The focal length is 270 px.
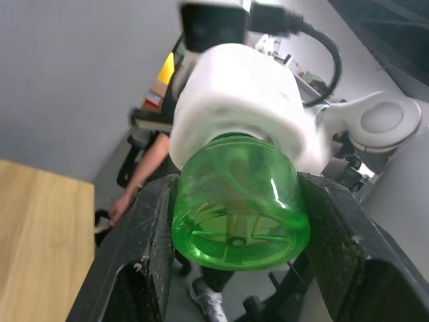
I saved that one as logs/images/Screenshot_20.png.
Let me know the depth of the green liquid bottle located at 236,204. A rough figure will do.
0.08 m

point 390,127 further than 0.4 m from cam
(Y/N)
N

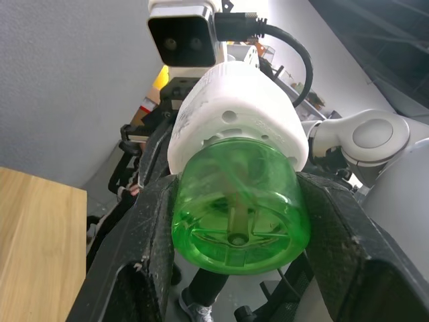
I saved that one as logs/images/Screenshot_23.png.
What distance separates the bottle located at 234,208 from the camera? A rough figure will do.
0.09 m

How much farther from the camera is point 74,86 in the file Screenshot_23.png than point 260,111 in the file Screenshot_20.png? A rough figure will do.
0.52 m

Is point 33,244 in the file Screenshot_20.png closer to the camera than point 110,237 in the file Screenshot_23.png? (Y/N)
N

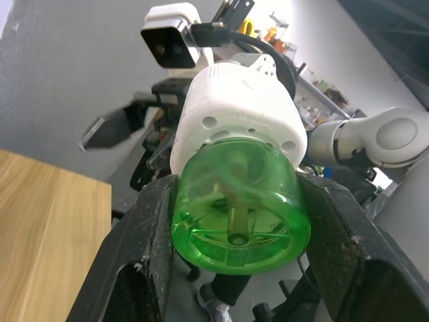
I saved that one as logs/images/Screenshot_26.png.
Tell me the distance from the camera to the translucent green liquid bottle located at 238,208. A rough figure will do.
0.08 m

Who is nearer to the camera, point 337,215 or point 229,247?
point 337,215

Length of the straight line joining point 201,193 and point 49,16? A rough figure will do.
0.66 m

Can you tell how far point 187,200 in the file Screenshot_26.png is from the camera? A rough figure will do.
0.08 m

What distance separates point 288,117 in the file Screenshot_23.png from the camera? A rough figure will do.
0.11 m

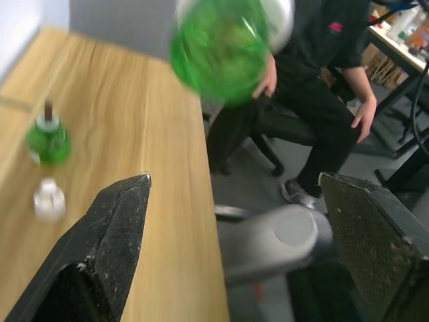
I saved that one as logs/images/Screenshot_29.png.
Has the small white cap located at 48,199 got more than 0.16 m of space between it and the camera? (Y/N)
Y

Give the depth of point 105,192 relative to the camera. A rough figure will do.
0.08 m

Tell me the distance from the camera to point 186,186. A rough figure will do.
0.35 m

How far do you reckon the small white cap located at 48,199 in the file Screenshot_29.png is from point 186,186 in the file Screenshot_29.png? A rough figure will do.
0.16 m

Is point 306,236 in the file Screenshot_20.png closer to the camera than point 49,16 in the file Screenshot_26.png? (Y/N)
Y

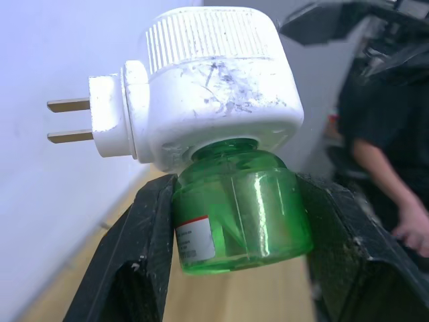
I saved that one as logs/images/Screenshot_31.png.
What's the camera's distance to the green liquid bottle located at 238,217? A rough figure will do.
0.07 m

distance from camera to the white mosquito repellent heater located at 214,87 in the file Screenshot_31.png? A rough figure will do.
0.08 m

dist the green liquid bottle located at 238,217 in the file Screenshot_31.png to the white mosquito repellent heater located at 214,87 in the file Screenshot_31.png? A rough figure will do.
0.04 m

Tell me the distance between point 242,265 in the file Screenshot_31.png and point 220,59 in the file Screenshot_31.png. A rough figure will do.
0.06 m

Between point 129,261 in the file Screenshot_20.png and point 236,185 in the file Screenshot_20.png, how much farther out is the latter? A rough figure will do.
0.02 m

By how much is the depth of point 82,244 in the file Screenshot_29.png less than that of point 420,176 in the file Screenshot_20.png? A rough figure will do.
0.18 m

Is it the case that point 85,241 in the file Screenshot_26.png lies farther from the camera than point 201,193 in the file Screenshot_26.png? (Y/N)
Y

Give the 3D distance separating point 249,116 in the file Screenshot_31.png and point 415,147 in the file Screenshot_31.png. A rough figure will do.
1.01 m

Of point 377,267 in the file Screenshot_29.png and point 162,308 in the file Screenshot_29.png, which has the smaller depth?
point 377,267 in the file Screenshot_29.png

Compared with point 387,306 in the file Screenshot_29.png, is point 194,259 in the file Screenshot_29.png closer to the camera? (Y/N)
N

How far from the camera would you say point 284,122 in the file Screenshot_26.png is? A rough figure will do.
0.10 m

